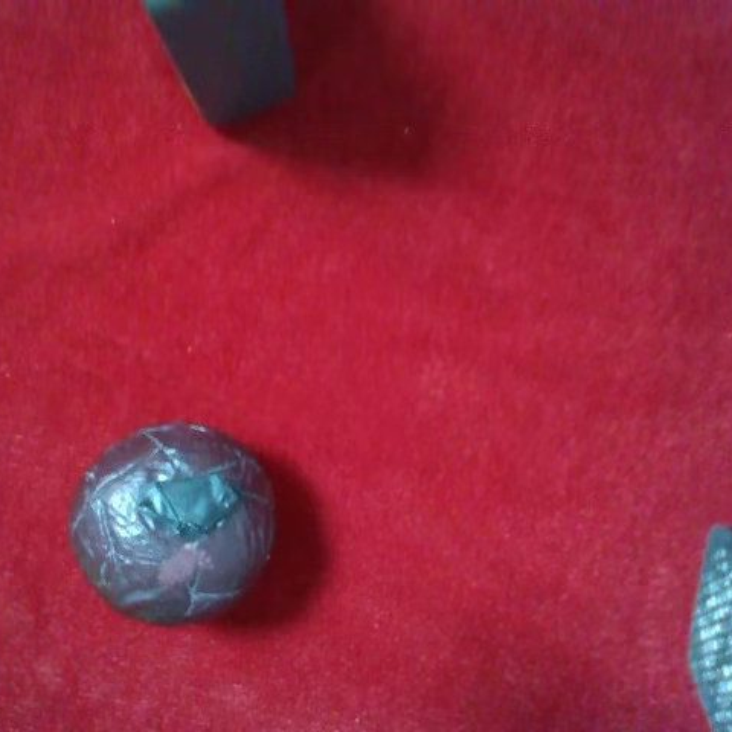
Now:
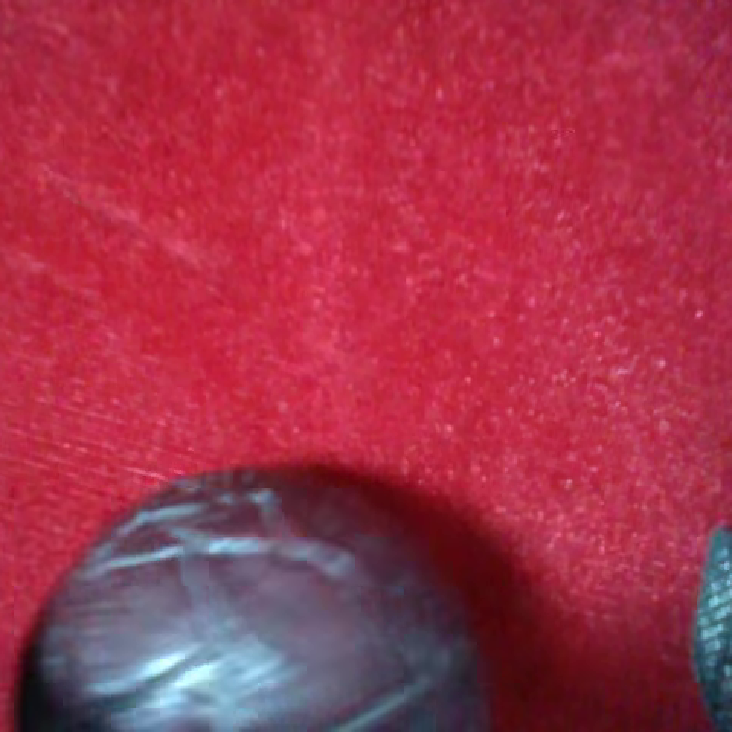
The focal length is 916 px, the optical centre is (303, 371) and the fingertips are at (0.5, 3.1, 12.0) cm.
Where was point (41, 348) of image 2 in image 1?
[86, 404]
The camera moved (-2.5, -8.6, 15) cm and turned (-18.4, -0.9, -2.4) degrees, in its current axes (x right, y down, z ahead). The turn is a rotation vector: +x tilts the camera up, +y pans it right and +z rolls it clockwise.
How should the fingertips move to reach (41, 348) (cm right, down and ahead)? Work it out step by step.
Match in image 1: (86, 404)
Lens distortion: small
Without the rotation = (86, 404) rotated by (18.4, 0.9, 2.4) degrees = (97, 94)
Disparity in y = 94 - 348 = -254 px
Pixels from centre = 94 - 371 = -277 px
Depth = (focal length * move down - pixels from centre * move ahead) / disparity = (916 * (-8.6) - (-277) * 15) / (-254) = (-7877.6 - (-4155)) / (-254) = -3722.6 / (-254) = 14.7 cm
Right of the camera = (x - centre x) * depth / focal length = (41 - 303) * 14.7 / 916 = -4.2 cm
Down from the camera = (y - centre y) * depth / focal length = (348 - 371) * 14.7 / 916 = -0.4 cm
From the fingertips = (right, down, depth) - fingertips = (-4.2, -0.4, 14.7) - (0.5, 3.1, 12.0) = (-4.7, -3.5, 2.7) cm
Would closing now pinch that exact spot? no
